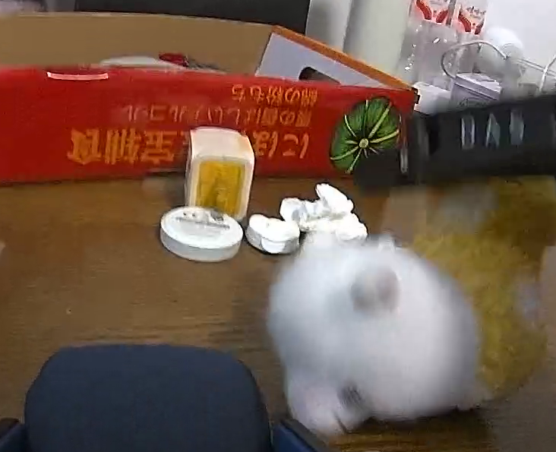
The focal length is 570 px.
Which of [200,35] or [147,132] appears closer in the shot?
[147,132]

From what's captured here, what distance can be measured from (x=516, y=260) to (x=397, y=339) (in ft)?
0.16

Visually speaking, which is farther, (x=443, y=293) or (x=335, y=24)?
(x=335, y=24)

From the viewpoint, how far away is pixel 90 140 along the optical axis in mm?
307

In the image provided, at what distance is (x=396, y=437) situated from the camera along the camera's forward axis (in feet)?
0.64

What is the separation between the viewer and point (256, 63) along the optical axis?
0.58m

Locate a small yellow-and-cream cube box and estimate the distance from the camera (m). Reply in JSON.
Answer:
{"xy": [218, 169], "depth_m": 0.293}

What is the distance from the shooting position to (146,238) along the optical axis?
0.917ft

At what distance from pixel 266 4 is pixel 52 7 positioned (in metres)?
0.25

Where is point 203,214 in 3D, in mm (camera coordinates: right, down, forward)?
(-38, -6, 289)

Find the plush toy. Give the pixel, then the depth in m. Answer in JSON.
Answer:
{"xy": [410, 324], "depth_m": 0.170}

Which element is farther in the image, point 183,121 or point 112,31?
point 112,31

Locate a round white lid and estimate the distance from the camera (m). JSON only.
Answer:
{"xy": [201, 235], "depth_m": 0.274}

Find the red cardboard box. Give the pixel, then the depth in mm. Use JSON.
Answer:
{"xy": [159, 127], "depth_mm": 322}

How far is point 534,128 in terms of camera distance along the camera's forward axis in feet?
0.51

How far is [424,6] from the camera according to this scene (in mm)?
722

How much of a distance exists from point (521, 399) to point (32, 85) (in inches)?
11.25

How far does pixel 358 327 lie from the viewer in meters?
0.17

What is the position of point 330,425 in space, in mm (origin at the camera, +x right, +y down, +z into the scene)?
(20, 66, 184)

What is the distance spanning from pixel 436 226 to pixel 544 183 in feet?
0.14

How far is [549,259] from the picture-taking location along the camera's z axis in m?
0.38
